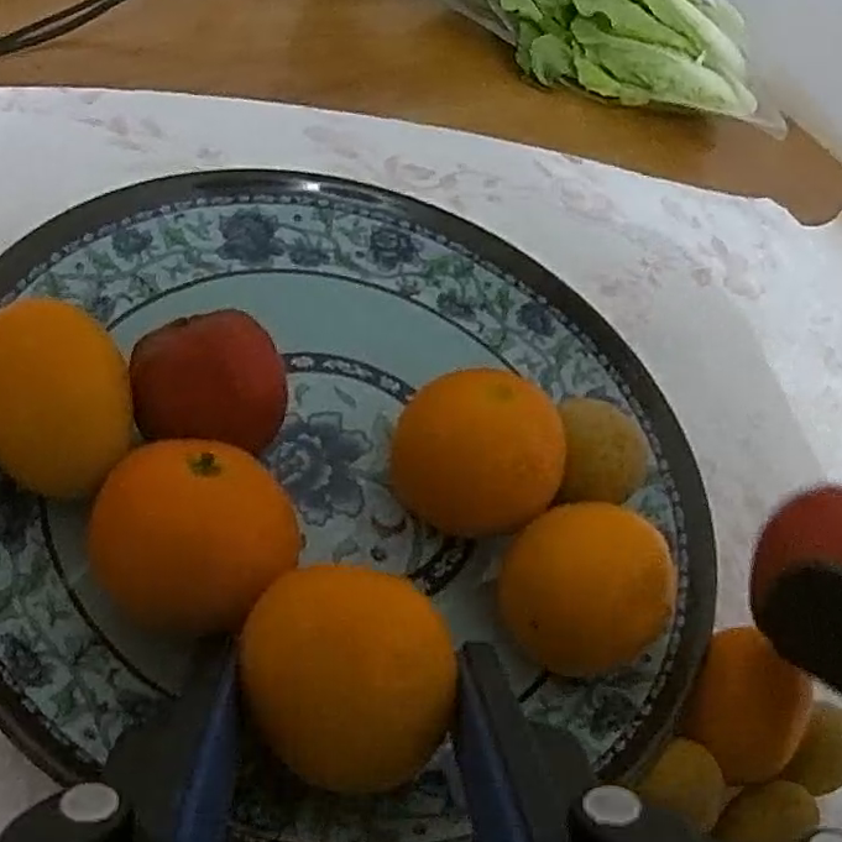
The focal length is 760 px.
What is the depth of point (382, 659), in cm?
10.3
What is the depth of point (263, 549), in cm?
12.0
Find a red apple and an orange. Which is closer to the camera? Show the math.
Red apple: pixel (208, 378), depth ≈ 13.6 cm
Orange: pixel (349, 670), depth ≈ 10.2 cm
Comparison: 10.2 < 13.6
Answer: orange
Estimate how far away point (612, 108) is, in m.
0.362
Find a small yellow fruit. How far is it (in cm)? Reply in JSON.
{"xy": [601, 448], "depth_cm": 15.6}
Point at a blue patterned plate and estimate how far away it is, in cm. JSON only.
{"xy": [323, 228], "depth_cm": 20.2}
